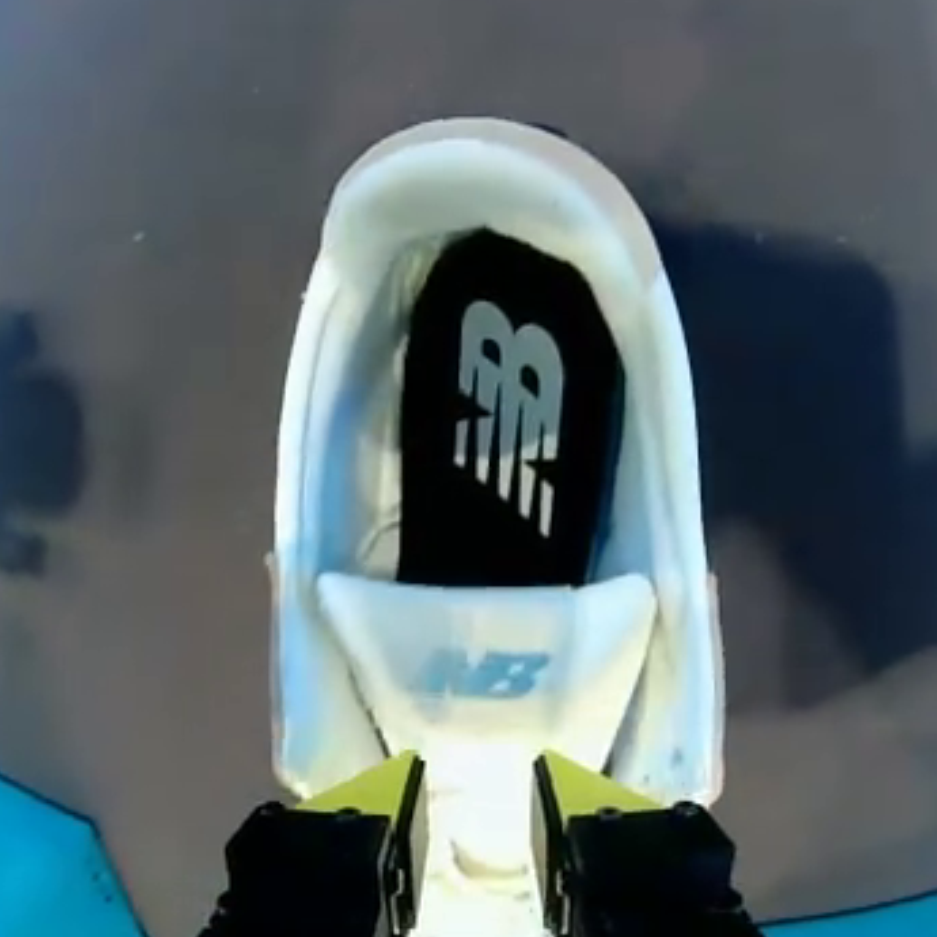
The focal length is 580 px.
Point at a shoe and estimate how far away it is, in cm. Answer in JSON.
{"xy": [441, 387], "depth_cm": 14.8}
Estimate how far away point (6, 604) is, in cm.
23.4
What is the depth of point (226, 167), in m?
0.171
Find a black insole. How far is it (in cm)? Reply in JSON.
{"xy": [514, 378], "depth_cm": 14.1}
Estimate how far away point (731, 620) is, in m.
0.203
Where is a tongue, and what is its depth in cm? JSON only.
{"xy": [471, 677], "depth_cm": 10.6}
